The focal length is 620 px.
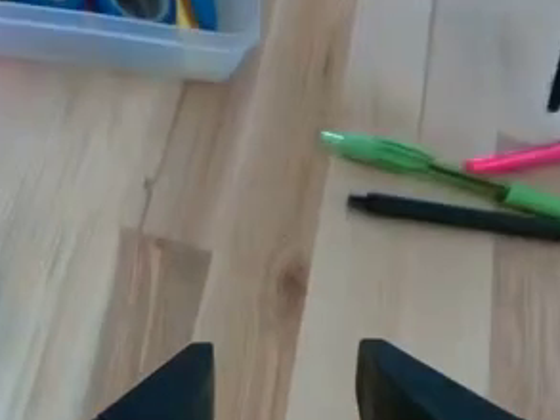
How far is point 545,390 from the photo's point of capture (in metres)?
0.28

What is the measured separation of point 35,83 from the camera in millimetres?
279

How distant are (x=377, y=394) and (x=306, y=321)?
0.17 metres

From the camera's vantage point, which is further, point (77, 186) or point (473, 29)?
point (473, 29)

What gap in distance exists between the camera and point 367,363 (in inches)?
3.91

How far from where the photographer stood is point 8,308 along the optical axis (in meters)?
0.23

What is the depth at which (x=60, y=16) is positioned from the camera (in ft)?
0.83

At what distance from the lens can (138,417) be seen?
0.238ft

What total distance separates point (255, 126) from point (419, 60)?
110mm

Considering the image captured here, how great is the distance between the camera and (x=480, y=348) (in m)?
0.28

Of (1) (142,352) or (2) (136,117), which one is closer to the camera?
(1) (142,352)

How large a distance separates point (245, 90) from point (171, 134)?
4.7 centimetres

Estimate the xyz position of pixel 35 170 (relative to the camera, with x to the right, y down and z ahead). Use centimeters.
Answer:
(-10.5, -1.7, 25.9)

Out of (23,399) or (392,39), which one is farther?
(392,39)

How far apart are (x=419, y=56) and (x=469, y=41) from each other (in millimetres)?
38

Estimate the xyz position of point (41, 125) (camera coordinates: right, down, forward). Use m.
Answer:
(-0.106, -0.037, 0.270)

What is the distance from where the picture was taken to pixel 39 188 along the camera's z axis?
0.26m

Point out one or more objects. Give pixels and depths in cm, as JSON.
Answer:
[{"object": "supplies", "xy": [482, 220], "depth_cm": 30.8}]
